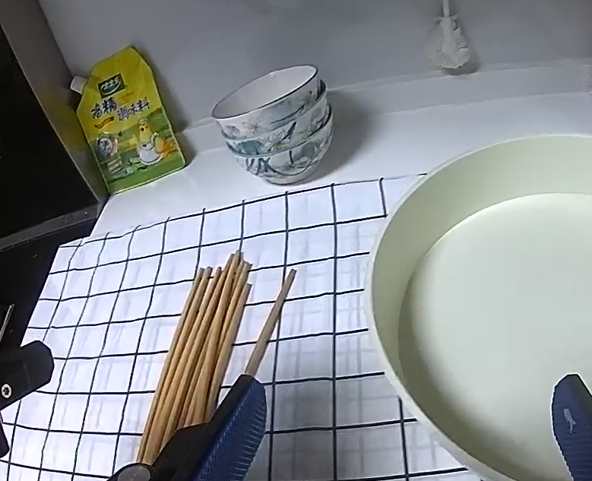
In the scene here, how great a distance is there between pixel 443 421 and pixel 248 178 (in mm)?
372

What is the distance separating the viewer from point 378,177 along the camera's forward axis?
478mm

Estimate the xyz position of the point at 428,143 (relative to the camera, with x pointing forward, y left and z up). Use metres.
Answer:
(0.500, -0.145, 0.110)

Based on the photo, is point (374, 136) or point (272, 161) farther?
point (374, 136)

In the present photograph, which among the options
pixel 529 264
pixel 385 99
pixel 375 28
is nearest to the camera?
pixel 529 264

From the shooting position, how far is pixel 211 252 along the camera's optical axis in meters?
0.466

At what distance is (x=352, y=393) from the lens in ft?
1.048

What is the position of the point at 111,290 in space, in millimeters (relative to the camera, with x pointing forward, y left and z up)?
(480, 204, -50)

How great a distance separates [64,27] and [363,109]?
41.6cm

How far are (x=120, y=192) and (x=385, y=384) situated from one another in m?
0.476

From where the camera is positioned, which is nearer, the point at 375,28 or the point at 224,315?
the point at 224,315

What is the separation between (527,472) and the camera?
8.49 inches

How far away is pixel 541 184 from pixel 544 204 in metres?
0.017

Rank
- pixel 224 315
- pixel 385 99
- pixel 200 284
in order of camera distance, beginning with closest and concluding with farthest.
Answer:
pixel 224 315 < pixel 200 284 < pixel 385 99

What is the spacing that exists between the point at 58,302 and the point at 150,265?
0.132 meters

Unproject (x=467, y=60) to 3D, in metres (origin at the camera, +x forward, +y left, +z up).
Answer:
(0.489, -0.189, 0.214)

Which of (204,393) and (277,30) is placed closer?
(204,393)

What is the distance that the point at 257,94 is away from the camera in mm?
515

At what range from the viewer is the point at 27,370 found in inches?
6.47

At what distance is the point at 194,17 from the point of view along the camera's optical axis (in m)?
0.505

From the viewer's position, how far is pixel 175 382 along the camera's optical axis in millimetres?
367

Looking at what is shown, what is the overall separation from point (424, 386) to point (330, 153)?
1.050ft

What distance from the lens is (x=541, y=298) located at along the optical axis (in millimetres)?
295
